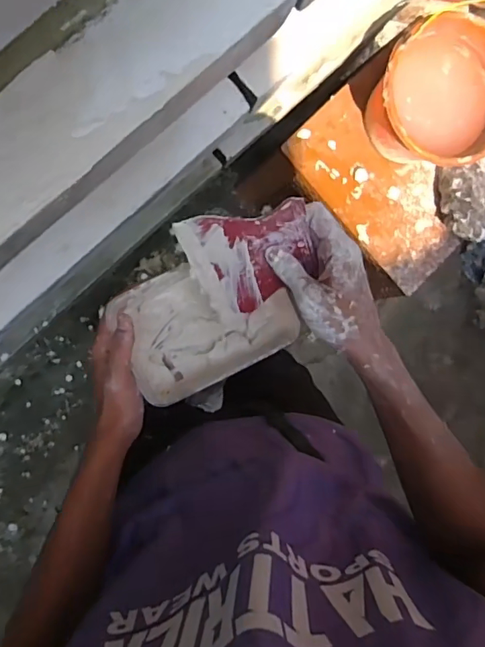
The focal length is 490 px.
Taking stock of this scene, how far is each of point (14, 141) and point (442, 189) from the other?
991 mm

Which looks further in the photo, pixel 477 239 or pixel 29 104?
pixel 477 239

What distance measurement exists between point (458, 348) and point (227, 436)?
1.337 metres

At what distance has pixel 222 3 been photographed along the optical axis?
42.9 cm

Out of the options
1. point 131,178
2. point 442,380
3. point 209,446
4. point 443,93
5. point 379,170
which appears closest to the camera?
point 209,446

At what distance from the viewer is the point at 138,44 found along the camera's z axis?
0.418 metres

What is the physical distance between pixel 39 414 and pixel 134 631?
1.209 metres

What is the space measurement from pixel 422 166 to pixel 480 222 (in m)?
0.186

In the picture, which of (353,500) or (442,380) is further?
(442,380)

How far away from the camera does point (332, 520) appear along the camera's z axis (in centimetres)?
44.6

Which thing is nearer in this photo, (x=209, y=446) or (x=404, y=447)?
(x=404, y=447)

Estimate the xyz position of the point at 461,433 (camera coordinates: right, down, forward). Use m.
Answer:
(0.736, 0.370, 1.654)

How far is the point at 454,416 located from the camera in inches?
65.20

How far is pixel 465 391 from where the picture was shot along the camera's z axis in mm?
1668

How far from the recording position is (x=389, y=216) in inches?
44.72

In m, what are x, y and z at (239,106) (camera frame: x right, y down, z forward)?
(-0.004, -0.319, 0.723)

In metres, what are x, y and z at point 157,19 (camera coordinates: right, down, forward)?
(-0.073, -0.260, 0.421)

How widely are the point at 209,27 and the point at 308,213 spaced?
0.187 m

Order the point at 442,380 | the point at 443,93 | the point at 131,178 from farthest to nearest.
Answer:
the point at 442,380 → the point at 443,93 → the point at 131,178

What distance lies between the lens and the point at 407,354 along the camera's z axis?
1691 mm

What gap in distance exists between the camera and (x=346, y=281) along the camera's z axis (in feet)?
1.325

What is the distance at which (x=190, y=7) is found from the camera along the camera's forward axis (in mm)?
427

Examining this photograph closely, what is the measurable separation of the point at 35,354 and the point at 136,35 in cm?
116.5
